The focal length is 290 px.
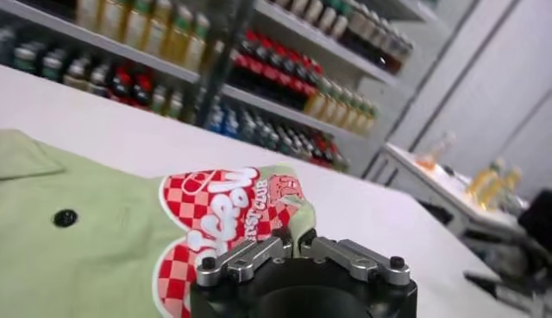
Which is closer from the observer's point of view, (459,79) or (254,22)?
(254,22)

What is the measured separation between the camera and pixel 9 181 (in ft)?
0.811

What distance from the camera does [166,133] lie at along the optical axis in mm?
447

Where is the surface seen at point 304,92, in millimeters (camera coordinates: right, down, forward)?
(137, -337, 1362)

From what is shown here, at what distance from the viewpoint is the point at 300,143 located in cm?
146.4

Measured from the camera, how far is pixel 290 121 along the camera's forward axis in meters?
1.654

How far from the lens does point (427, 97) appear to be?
8.450ft

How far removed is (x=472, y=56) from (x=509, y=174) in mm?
1827

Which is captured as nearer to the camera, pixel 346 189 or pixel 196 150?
pixel 196 150

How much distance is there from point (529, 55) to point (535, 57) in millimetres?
88

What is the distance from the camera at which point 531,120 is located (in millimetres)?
3117

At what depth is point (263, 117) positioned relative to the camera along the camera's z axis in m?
1.545

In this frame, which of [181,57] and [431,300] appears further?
[181,57]

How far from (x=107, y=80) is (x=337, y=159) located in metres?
1.146

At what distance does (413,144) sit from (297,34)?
6.147 ft

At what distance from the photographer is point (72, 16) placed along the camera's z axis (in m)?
0.952

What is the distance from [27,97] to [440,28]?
1.642 meters

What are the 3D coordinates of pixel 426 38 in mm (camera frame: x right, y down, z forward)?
(765, -635, 1435)

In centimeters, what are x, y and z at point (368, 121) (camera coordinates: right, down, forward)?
(50.2, -22.8, 154.3)

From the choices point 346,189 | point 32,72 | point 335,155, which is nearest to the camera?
point 346,189

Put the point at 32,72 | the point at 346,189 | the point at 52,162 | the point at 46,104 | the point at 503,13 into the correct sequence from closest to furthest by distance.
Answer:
the point at 52,162, the point at 46,104, the point at 346,189, the point at 32,72, the point at 503,13

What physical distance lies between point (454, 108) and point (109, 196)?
315.1 centimetres

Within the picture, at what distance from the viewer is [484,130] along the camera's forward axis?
9.806 feet
